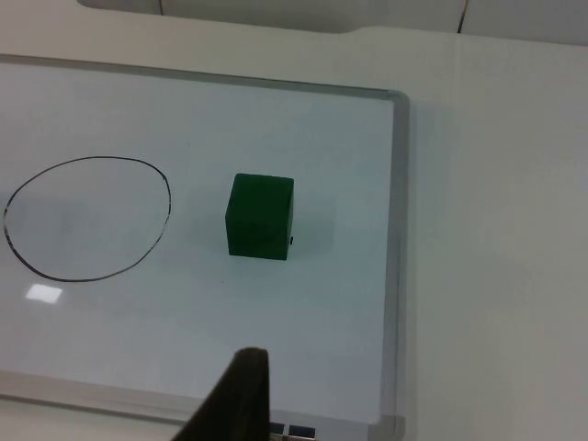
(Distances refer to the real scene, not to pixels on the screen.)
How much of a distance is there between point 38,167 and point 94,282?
158 millimetres

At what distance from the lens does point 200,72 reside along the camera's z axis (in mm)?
641

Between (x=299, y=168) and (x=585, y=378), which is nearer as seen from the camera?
(x=585, y=378)

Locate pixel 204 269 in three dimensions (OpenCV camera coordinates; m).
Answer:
(-0.073, 0.027, 0.459)

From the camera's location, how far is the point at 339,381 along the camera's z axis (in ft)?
1.303

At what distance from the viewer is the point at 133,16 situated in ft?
2.376

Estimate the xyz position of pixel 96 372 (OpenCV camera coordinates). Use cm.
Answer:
(-14.0, 9.7, 40.2)

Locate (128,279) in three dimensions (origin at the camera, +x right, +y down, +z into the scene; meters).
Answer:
(-0.133, 0.035, 0.453)

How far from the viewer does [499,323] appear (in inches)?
17.09

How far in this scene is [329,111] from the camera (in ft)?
1.947

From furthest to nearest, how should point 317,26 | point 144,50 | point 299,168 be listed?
point 317,26, point 144,50, point 299,168

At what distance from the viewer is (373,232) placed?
0.487m

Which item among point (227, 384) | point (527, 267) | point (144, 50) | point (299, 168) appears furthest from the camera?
point (144, 50)

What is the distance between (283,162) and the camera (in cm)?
54.4

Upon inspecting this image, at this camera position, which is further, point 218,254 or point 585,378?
point 218,254

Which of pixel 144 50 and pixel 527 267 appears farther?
pixel 144 50

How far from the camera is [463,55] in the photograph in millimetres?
671

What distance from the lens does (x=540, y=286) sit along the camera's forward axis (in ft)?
1.499

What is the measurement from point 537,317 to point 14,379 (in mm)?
390

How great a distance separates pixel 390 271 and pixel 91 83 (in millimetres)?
399

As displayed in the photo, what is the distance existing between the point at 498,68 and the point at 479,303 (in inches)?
13.24

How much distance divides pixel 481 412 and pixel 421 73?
0.402 m

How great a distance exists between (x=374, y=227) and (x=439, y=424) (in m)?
0.175
